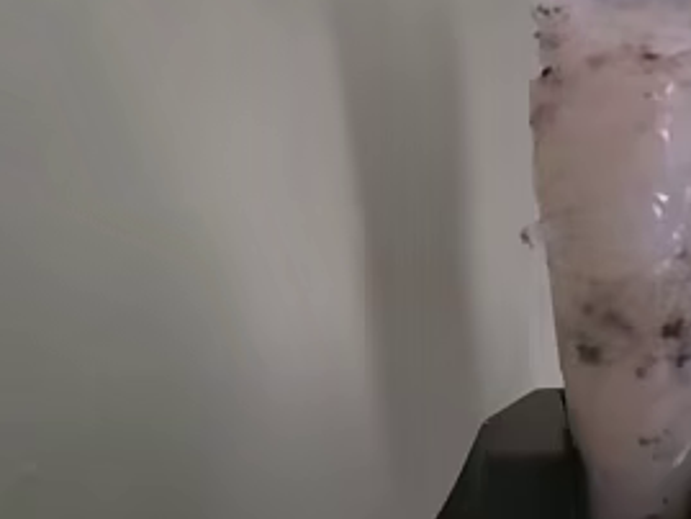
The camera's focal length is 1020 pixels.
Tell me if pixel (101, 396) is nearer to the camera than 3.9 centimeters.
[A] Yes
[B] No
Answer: [B]
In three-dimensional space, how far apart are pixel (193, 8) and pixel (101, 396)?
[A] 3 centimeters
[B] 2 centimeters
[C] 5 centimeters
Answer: [A]
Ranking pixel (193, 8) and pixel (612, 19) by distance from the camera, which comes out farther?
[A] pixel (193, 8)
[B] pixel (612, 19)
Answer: [A]
